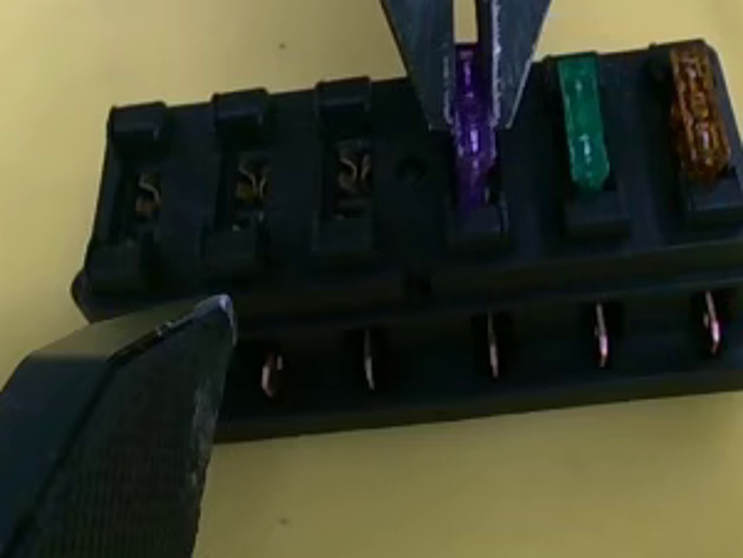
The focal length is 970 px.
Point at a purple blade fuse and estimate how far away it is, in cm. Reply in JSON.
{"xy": [474, 100], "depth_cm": 13.1}
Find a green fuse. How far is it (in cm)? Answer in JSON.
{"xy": [578, 70], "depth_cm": 14.1}
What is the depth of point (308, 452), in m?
0.148
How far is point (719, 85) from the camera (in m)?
0.139
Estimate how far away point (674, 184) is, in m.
0.135
